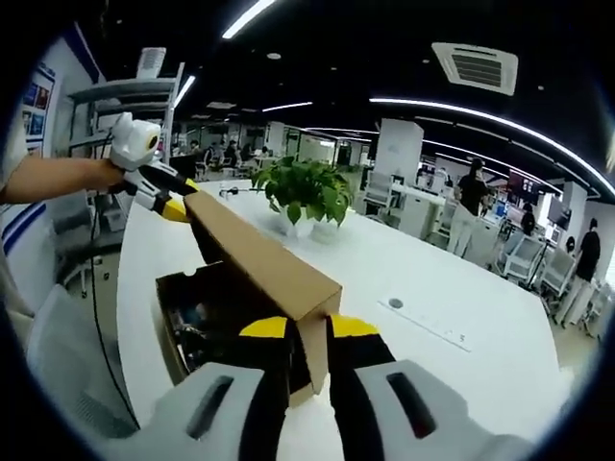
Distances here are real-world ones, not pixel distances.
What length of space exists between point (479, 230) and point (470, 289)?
7.299ft

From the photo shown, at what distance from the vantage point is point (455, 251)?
7.117 ft

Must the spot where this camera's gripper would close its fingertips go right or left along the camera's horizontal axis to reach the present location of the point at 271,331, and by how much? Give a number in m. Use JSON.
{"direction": "left", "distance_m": 0.030}

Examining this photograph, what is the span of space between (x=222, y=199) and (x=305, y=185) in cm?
68.5

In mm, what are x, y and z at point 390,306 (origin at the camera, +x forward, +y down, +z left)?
(449, 199, -206)

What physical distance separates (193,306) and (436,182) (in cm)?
561.0

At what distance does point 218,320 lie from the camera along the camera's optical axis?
308 mm

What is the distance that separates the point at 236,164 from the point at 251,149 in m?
0.966

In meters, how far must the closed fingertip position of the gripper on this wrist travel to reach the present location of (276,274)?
0.042

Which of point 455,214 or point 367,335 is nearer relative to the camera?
point 367,335

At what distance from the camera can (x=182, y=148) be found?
16.545ft

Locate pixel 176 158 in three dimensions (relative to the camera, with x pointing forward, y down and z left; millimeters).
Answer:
(2232, -933, 1802)

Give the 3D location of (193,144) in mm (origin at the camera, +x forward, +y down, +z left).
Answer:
(5033, -2487, 3446)

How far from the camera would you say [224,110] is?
5381 mm

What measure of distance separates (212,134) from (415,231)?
20.651 feet

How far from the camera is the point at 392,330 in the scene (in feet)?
1.225

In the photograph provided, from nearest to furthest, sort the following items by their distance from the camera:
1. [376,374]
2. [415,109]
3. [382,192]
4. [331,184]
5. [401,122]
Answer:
[376,374] < [331,184] < [382,192] < [415,109] < [401,122]

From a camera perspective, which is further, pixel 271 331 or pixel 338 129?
pixel 338 129

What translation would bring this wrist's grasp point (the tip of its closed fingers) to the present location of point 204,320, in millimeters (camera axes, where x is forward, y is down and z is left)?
(172, 111, 197)

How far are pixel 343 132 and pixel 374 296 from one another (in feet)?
20.138

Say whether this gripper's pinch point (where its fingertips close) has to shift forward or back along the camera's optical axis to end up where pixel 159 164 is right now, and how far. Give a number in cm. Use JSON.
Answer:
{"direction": "forward", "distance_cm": 13.7}

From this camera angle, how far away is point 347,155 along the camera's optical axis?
5.637 metres

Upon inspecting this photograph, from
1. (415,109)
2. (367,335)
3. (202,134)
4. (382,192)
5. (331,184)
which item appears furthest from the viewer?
(202,134)

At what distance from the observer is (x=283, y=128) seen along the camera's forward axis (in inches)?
235.95

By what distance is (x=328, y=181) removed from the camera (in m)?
0.675

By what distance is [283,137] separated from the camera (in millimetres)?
6093
